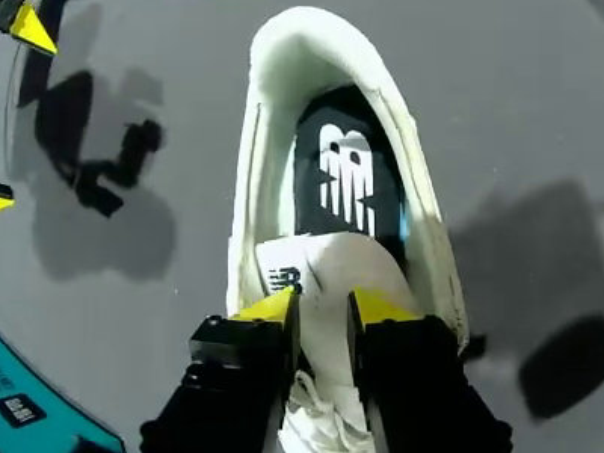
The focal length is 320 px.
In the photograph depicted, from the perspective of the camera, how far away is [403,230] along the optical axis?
0.155 meters

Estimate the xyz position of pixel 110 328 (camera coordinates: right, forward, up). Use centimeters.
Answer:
(-17.7, 24.7, -10.0)

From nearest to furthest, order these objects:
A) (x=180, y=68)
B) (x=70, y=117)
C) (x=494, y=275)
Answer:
(x=494, y=275) → (x=180, y=68) → (x=70, y=117)

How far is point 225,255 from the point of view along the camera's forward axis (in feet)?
0.732

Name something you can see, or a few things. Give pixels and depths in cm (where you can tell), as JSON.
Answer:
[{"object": "white tongue", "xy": [320, 268]}, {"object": "black insole", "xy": [349, 177], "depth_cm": 16.2}]

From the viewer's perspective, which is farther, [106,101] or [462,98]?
[106,101]

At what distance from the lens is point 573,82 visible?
0.547 ft

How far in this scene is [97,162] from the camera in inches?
10.04

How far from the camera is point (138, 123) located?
0.807 feet

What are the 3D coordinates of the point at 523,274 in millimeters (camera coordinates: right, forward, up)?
(147, 179, -39)

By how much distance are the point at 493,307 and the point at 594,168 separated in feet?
0.441

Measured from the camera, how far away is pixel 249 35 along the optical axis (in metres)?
0.226

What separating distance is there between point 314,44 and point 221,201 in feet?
0.496

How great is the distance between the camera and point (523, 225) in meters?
0.179

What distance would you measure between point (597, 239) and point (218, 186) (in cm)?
28.9

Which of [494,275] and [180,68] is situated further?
[180,68]

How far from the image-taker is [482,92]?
0.610ft

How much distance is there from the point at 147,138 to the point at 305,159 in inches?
6.25
